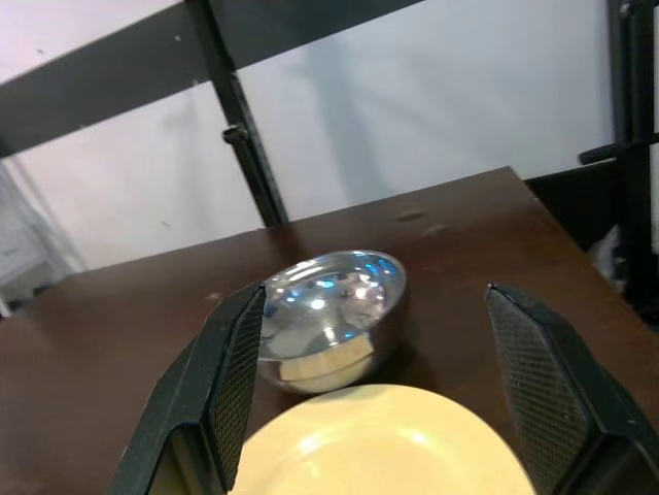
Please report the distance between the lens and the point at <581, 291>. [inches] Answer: 14.8
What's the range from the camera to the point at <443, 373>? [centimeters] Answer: 33.8
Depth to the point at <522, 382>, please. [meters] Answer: 0.089
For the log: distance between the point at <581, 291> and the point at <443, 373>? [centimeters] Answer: 15.4
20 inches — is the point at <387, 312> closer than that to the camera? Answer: yes
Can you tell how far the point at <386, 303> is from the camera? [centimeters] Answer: 36.7
